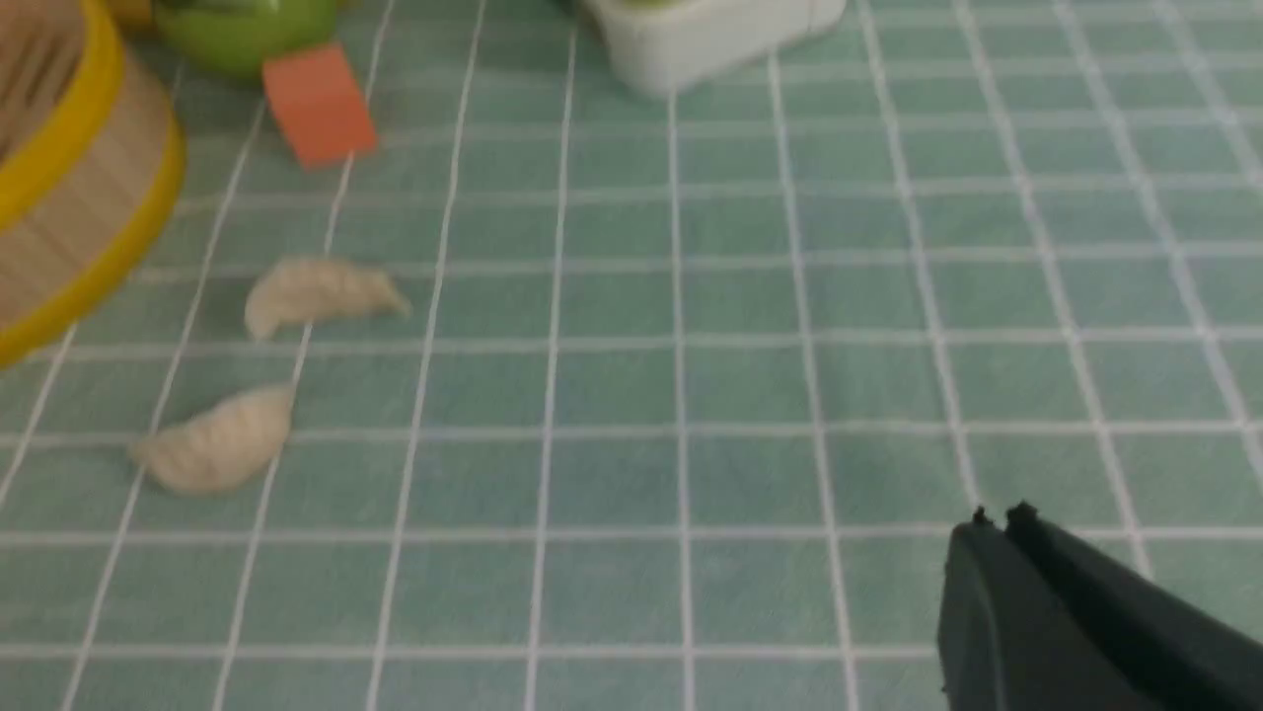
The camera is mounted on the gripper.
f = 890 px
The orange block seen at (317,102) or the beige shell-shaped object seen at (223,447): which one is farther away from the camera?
The orange block

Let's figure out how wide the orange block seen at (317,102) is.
3.7 cm

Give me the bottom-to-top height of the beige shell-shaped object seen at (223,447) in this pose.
2.4 cm

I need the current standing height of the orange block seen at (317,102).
3.8 cm

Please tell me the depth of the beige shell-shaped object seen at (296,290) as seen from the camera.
34.1 cm

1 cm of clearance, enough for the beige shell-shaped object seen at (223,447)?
No

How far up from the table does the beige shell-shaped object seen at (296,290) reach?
2.5 cm

